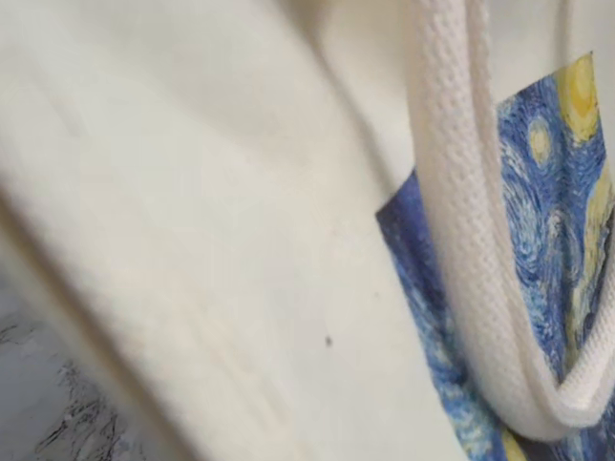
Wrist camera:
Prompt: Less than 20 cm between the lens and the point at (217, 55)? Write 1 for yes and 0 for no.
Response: 1

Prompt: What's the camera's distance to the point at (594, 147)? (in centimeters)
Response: 18.7 cm

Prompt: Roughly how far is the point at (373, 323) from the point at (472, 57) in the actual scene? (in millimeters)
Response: 39 mm

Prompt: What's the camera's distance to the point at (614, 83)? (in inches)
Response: 7.9 in

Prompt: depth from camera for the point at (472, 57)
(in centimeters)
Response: 9.1 cm

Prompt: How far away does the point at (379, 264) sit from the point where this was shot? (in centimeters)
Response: 9.7 cm

